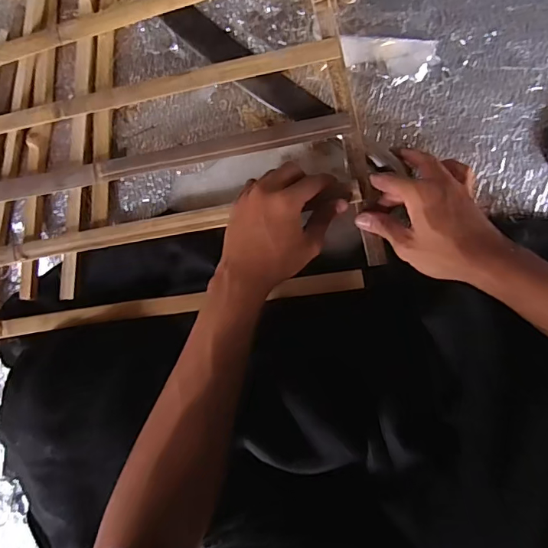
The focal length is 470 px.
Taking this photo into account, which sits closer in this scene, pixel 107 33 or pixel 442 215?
pixel 442 215

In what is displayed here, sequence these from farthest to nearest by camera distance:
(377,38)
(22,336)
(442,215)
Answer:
1. (22,336)
2. (377,38)
3. (442,215)

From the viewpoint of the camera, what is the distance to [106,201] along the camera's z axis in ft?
1.784

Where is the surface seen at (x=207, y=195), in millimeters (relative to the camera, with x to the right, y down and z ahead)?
(-80, -98, 541)

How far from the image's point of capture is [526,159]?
494 millimetres

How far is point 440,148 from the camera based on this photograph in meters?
0.499

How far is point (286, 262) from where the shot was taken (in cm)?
44.3

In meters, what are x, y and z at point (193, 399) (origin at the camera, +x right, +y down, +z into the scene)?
(-0.069, 0.099, 0.412)

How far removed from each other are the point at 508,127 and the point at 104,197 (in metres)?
0.458

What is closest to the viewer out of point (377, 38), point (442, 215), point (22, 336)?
point (442, 215)

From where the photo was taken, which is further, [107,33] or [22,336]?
[22,336]

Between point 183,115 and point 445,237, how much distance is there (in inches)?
12.46

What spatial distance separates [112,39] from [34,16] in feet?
0.304

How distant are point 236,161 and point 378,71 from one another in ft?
0.607

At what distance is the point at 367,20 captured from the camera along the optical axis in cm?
48.0

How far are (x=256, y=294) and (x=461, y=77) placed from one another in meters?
0.318

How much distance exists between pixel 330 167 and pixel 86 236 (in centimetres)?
28.6

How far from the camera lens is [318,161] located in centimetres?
51.5

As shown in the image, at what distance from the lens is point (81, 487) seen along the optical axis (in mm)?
470

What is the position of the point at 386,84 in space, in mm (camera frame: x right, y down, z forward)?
(123, -213, 494)

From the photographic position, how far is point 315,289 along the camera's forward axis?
0.517 meters

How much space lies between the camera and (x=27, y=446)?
1.576ft
